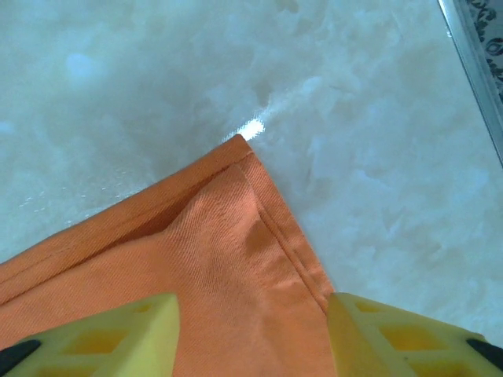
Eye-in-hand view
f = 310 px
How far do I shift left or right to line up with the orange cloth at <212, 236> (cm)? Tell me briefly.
Approximately 2.2 cm to the left.
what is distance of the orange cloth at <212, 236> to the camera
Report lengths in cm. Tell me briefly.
The camera is 17.2 cm from the orange cloth at <212, 236>.
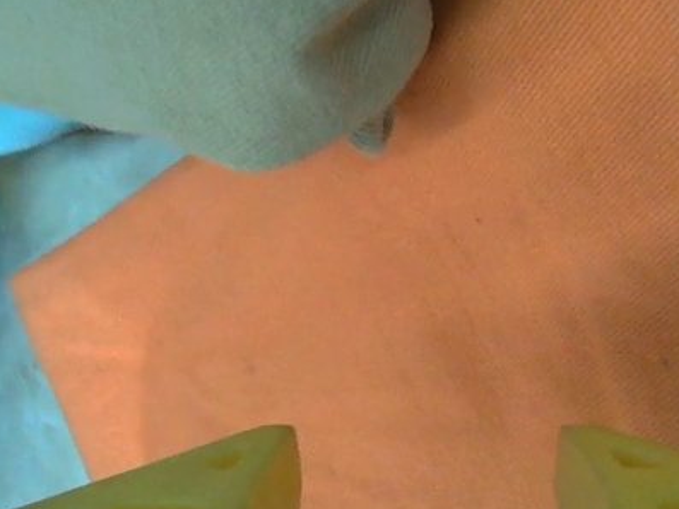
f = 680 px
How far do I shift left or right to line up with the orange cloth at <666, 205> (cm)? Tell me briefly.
Approximately 4.9 cm to the right.
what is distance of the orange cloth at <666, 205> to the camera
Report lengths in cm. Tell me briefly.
The camera is 13.7 cm from the orange cloth at <666, 205>.
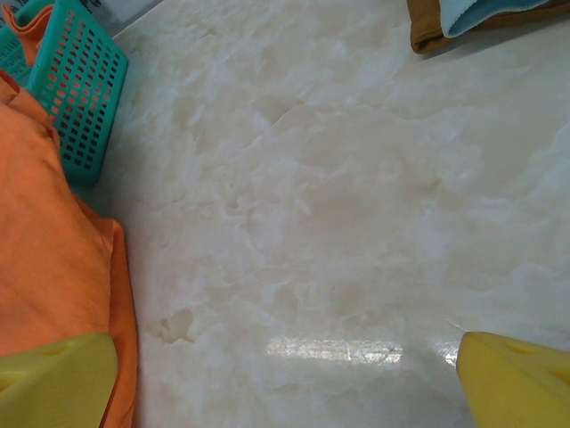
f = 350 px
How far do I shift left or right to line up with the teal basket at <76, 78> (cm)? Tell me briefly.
Approximately 23.7 cm to the left.
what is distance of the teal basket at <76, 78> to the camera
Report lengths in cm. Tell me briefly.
The camera is 39.4 cm from the teal basket at <76, 78>.
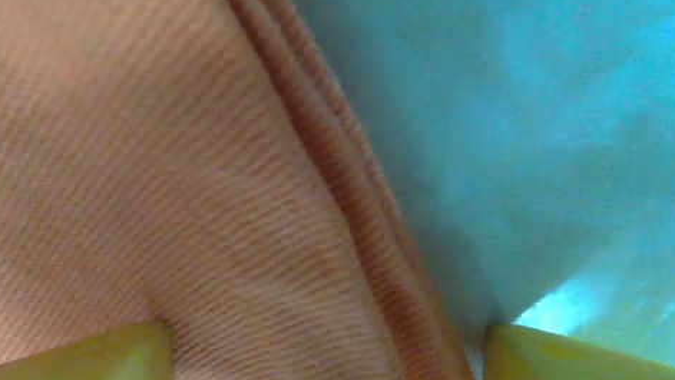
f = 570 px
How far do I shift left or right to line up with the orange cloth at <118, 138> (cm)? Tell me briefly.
Approximately 2.8 cm to the left.
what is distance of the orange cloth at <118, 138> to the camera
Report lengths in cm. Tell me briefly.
The camera is 7.3 cm from the orange cloth at <118, 138>.
